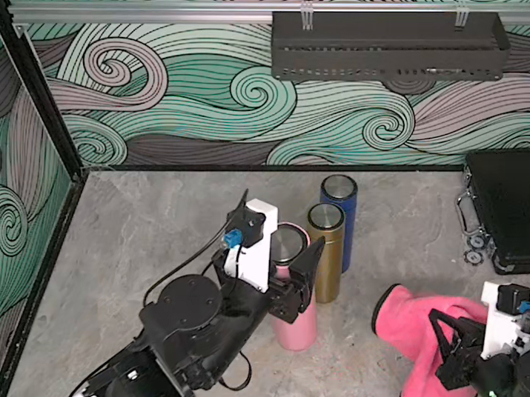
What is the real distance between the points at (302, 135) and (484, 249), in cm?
45.8
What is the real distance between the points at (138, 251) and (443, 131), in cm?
70.8
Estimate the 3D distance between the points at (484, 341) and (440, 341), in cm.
8.1
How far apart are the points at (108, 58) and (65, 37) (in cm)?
8.3
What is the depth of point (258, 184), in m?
1.214
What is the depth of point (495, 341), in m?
0.636
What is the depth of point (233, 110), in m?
1.175
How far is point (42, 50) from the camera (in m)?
1.052
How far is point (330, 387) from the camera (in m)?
0.907
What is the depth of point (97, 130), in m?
1.205
